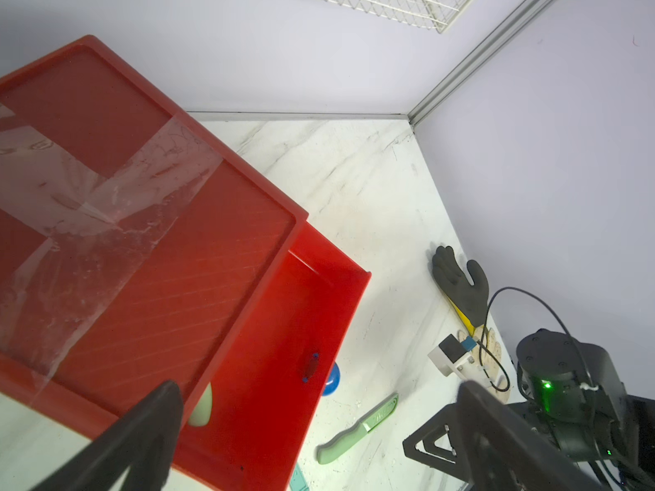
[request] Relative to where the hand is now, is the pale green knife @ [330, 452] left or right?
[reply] right
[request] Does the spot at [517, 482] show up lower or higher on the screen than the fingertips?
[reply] lower
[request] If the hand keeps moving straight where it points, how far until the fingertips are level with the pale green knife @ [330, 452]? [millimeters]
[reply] 168 millimeters
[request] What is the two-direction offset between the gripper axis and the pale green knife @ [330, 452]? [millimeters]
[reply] 10 millimeters to the right and 352 millimeters down
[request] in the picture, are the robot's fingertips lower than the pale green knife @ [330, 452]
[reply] no
